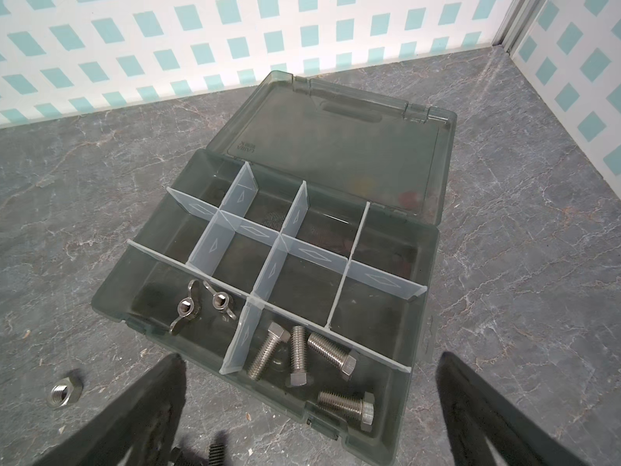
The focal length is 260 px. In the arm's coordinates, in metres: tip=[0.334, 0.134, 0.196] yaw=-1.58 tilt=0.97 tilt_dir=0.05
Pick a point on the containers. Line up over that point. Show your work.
Containers: pixel (114, 298)
Spot straight below the gripper: (322, 375)
Gap right in the picture ≈ -0.215 m
Gap up in the picture ≈ 0.066 m
Picture right, in the arm's axes = (cos(yaw), sin(yaw)) = (cos(-1.58), sin(-1.58)) = (-0.009, -1.000)
Picture up, in the arm's axes = (-sin(yaw), cos(yaw)) = (1.000, -0.009)
Move = gap right · picture right + gap up · picture up = -0.215 · (-0.009, -1.000) + 0.066 · (1.000, -0.009) = (0.068, 0.214) m
Target = tip + move = (0.334, 0.134) + (0.068, 0.214) = (0.402, 0.348) m
Distance to move = √(0.068² + 0.214²) = 0.225 m
Lined up before moving (within 0.02 m)? 0.225 ≥ 0.02, so no
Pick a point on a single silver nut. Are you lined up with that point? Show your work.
Single silver nut: pixel (65, 389)
Spot straight below the gripper: (322, 375)
Gap right in the picture ≈ -0.255 m
Gap up in the picture ≈ -0.011 m
Picture right, in the arm's axes = (cos(yaw), sin(yaw)) = (cos(-1.58), sin(-1.58)) = (-0.009, -1.000)
Picture up, in the arm's axes = (-sin(yaw), cos(yaw)) = (1.000, -0.009)
Move = gap right · picture right + gap up · picture up = -0.255 · (-0.009, -1.000) + (-0.011) · (1.000, -0.009) = (-0.009, 0.255) m
Target = tip + move = (0.334, 0.134) + (-0.009, 0.255) = (0.325, 0.389) m
Distance to move = √((-0.009)² + 0.255²) = 0.255 m
Lined up (within 0.02 m)? 0.255 ≥ 0.02, so no
